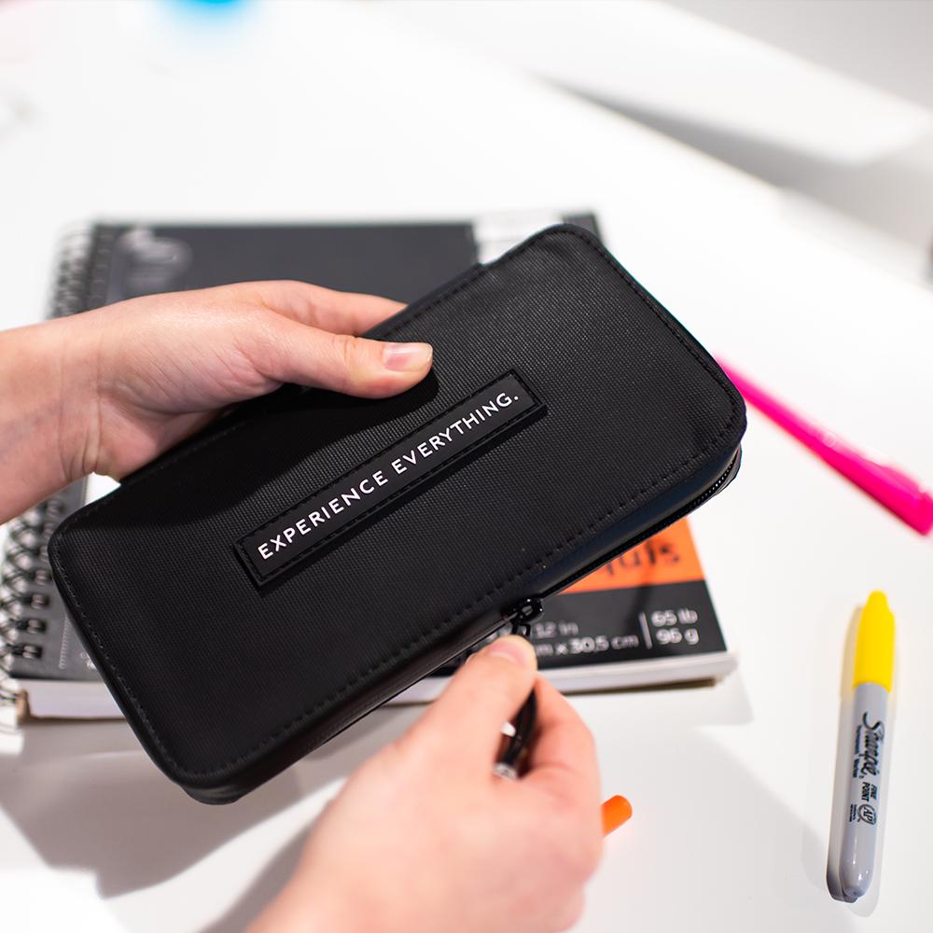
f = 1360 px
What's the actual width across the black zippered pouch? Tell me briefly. About 9.6 cm across.
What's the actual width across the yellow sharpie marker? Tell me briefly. About 1.2 cm across.
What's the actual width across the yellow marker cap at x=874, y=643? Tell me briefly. About 1.4 cm across.
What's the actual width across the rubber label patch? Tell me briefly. About 1.5 cm across.
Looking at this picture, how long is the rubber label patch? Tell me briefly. Around 10.7 cm, longest side.
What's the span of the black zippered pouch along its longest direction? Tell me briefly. I'd put the black zippered pouch at 21.6 cm.
